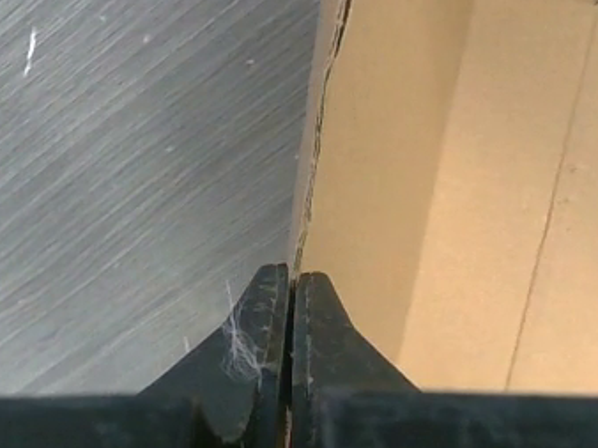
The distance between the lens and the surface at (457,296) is 0.361 m.
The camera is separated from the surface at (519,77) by 0.341 m.
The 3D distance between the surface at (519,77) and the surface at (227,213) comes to 0.162 m.
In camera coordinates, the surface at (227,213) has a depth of 0.363 m.
